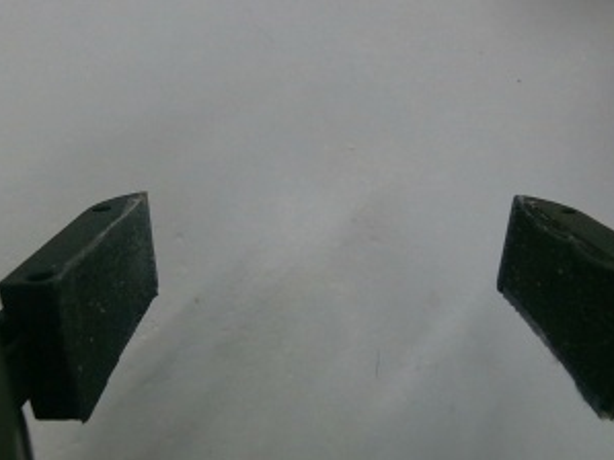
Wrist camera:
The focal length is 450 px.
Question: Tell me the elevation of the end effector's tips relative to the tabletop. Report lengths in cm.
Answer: 3.6

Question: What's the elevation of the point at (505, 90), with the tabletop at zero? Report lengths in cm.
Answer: 0.0

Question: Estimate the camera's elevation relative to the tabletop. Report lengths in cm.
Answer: 13.1

